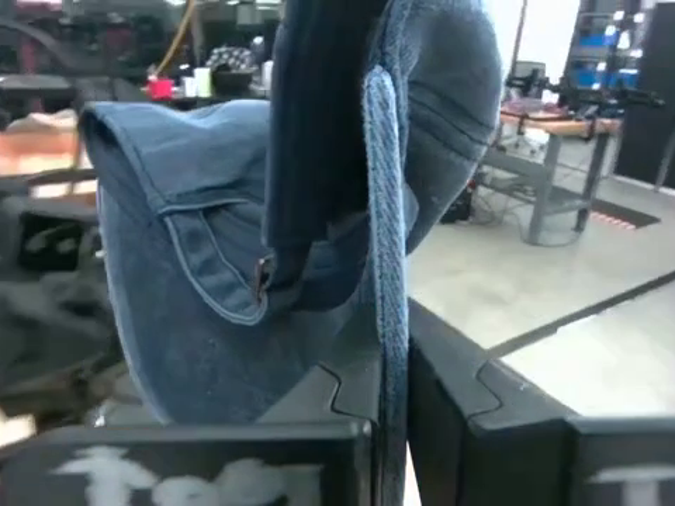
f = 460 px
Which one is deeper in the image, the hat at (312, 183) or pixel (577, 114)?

pixel (577, 114)

